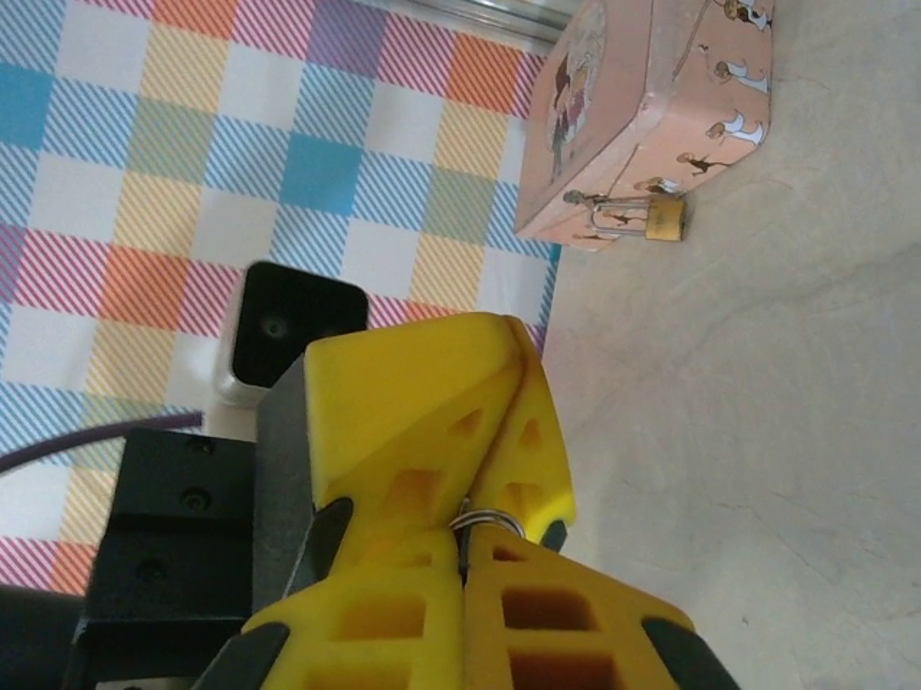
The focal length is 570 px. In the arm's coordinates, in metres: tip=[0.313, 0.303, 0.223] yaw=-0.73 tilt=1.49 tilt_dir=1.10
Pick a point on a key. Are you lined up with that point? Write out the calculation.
Key: pixel (464, 542)
Going straight down, the gripper lands at: (462, 560)
Error right in the picture ≈ 0.011 m
Error up in the picture ≈ -0.003 m
Picture right, in the arm's axes = (cos(yaw), sin(yaw)) = (cos(-0.73), sin(-0.73)) = (0.745, -0.667)
Picture up, in the arm's axes = (-sin(yaw), cos(yaw)) = (0.667, 0.745)
Move = error right × picture right + error up × picture up = 0.011 × (0.745, -0.667) + (-0.003) × (0.667, 0.745) = (0.006, -0.010) m
New position = tip + move = (0.313, 0.303) + (0.006, -0.010) = (0.319, 0.293) m
Distance to move = √(0.006² + (-0.010)²) = 0.012 m
Lined up (within 0.02 m)? 0.012 < 0.02, so yes
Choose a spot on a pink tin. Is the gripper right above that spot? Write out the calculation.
Pink tin: pixel (648, 101)
Going straight down, the gripper lands at: (462, 560)
Error right in the picture ≈ 0.007 m
Error up in the picture ≈ 0.301 m
Picture right, in the arm's axes = (cos(yaw), sin(yaw)) = (cos(-0.73), sin(-0.73)) = (0.745, -0.667)
Picture up, in the arm's axes = (-sin(yaw), cos(yaw)) = (0.667, 0.745)
Move = error right × picture right + error up × picture up = 0.007 × (0.745, -0.667) + 0.301 × (0.667, 0.745) = (0.206, 0.220) m
New position = tip + move = (0.313, 0.303) + (0.206, 0.220) = (0.519, 0.523) m
Distance to move = √(0.206² + 0.220²) = 0.301 m
Lined up (within 0.02 m)? 0.301 ≥ 0.02, so no
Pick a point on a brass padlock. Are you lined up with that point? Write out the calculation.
Brass padlock: pixel (662, 219)
Going straight down, the gripper lands at: (462, 560)
Error right in the picture ≈ -0.073 m (as if seen from straight overhead; perspective puts the point's pixel right of the landing spot)
Error up in the picture ≈ 0.331 m
Picture right, in the arm's axes = (cos(yaw), sin(yaw)) = (cos(-0.73), sin(-0.73)) = (0.745, -0.667)
Picture up, in the arm's axes = (-sin(yaw), cos(yaw)) = (0.667, 0.745)
Move = error right × picture right + error up × picture up = -0.073 × (0.745, -0.667) + 0.331 × (0.667, 0.745) = (0.166, 0.295) m
New position = tip + move = (0.313, 0.303) + (0.166, 0.295) = (0.479, 0.598) m
Distance to move = √(0.166² + 0.295²) = 0.338 m
Lined up (within 0.02 m)? 0.338 ≥ 0.02, so no
